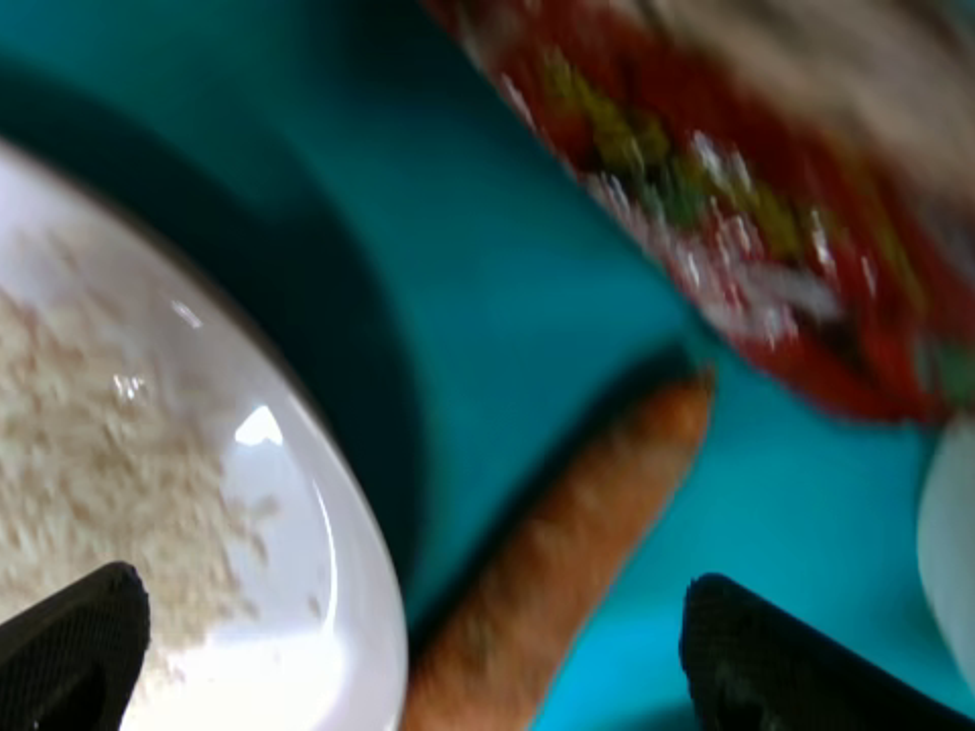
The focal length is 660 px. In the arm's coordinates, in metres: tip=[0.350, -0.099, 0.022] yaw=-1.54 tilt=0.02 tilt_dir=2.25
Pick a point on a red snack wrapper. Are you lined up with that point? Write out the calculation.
Red snack wrapper: at (864, 283)
Spot straight below the gripper: (413, 493)
Gap right in the picture ≈ 0.051 m
Gap up in the picture ≈ 0.048 m
Picture right, in the arm's axes = (cos(yaw), sin(yaw)) = (cos(-1.54), sin(-1.54)) = (0.031, -1.000)
Picture up, in the arm's axes = (-sin(yaw), cos(yaw)) = (1.000, 0.031)
Move = gap right × picture right + gap up × picture up = 0.051 × (0.031, -1.000) + 0.048 × (1.000, 0.031) = (0.050, -0.050) m
New position = tip + move = (0.350, -0.099) + (0.050, -0.050) = (0.400, -0.149) m
Length of the move = √(0.050² + (-0.050)²) = 0.071 m
Lined up (within 0.02 m)? 0.071 ≥ 0.02, so no
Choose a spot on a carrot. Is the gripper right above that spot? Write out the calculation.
Carrot: at (484, 673)
Spot straight below the gripper: (413, 493)
Gap right in the picture ≈ 0.013 m
Gap up in the picture ≈ -0.025 m
Picture right, in the arm's axes = (cos(yaw), sin(yaw)) = (cos(-1.54), sin(-1.54)) = (0.031, -1.000)
Picture up, in the arm's axes = (-sin(yaw), cos(yaw)) = (1.000, 0.031)
Move = gap right × picture right + gap up × picture up = 0.013 × (0.031, -1.000) + (-0.025) × (1.000, 0.031) = (-0.025, -0.014) m
New position = tip + move = (0.350, -0.099) + (-0.025, -0.014) = (0.325, -0.113) m
Length of the move = √((-0.025)² + (-0.014)²) = 0.029 m
Lined up (within 0.02 m)? 0.029 ≥ 0.02, so no
